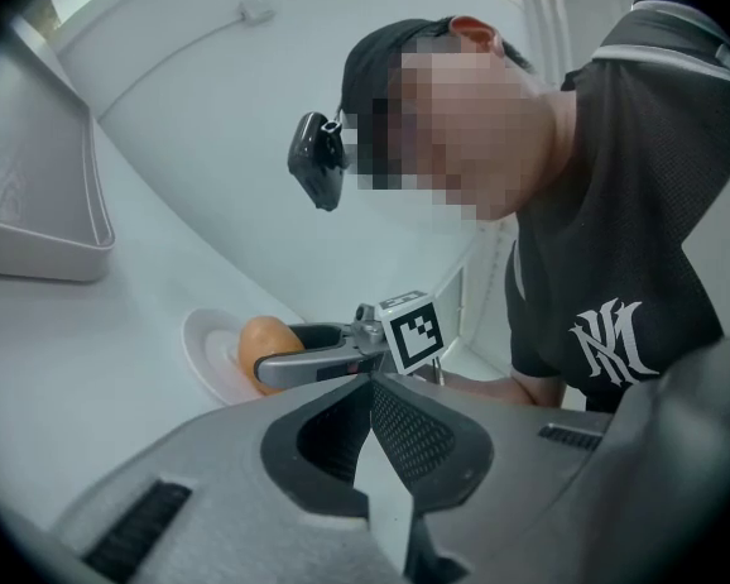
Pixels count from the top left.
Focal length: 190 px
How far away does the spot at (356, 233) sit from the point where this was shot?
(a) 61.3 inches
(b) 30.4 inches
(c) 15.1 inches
(b) 30.4 inches
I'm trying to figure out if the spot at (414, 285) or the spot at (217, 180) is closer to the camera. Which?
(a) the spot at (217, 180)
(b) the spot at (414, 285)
(a) the spot at (217, 180)
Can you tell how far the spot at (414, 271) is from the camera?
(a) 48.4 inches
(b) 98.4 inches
(a) 48.4 inches
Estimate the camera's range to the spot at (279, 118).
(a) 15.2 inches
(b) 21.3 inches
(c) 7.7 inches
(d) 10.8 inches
(a) 15.2 inches
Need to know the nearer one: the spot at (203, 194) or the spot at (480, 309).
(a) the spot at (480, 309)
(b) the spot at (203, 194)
(b) the spot at (203, 194)
